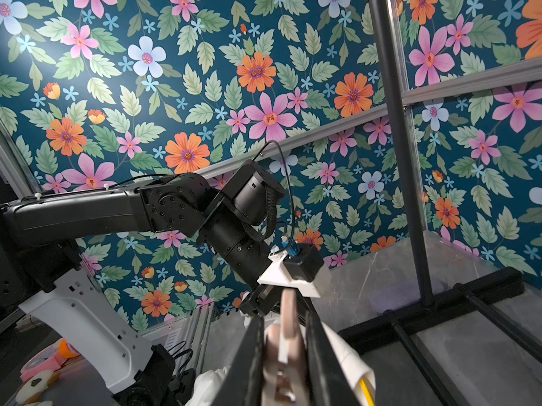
Prompt: What's the z-distance of the spot at pixel (252, 214) from the camera (centimeters)? Digits only.
Response: 29.1

Prompt: How far does the spot at pixel (377, 141) sit from the spot at pixel (443, 260) (centimeters)? Digits only.
Response: 35.6

Prompt: Is the camera more than 100 centimetres away from the spot at pixel (377, 141)? Yes or no?
Response: No

Prompt: What is the distance between the camera and the spot at pixel (126, 15) (centimeters)? Digits only.
Response: 54.5

